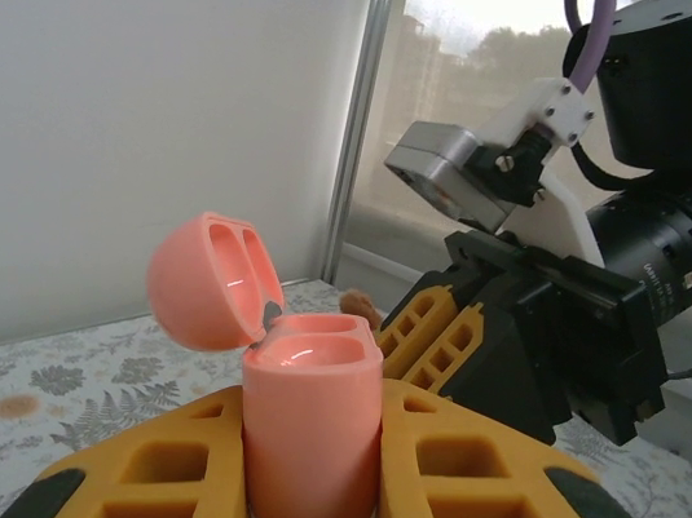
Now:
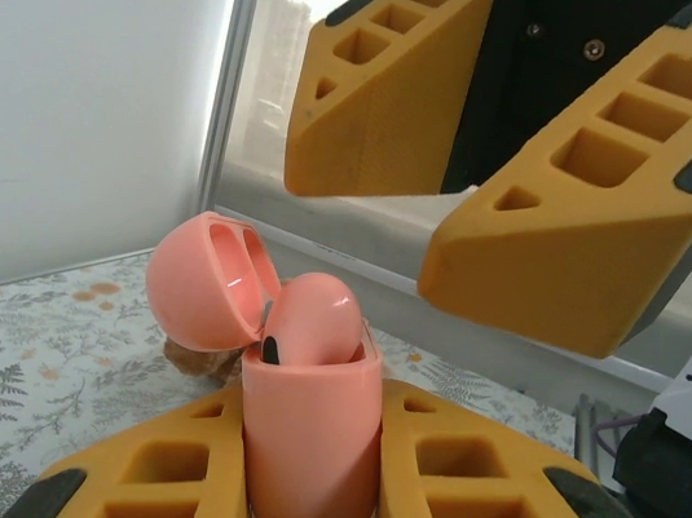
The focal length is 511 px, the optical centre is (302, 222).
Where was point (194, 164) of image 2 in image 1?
[324, 204]
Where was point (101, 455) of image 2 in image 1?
on the gripper
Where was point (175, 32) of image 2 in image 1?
[307, 86]
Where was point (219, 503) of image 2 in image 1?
on the gripper
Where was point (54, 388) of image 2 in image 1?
hidden
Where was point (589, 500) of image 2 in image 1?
on the gripper
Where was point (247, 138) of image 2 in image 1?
[374, 178]
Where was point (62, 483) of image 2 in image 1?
on the gripper
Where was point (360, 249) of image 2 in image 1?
hidden
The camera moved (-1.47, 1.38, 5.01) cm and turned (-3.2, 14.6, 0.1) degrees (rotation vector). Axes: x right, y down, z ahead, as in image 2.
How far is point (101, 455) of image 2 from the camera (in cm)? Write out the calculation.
Same point in image 1: it moves with the camera, so can't triangulate
Depth ≈ 7.0 cm
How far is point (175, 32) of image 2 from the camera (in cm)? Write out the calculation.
Same point in image 1: (307, 86)
Lens distortion: small
Corrected for the turn = (307, 86) rotated by (3.2, -14.6, -0.1) degrees = (173, 50)
Parallax in y = 50 - 32 = 18 px
Pixels from centre = 50 - 222 = -172 px
Depth = (focal length * move down - pixels from centre * move ahead) / parallax = (511 * 1.38 - (-172) * 5.01) / 18 = (705.18 - (-861.72)) / 18 = 1566.9 / 18 = 87.1 cm
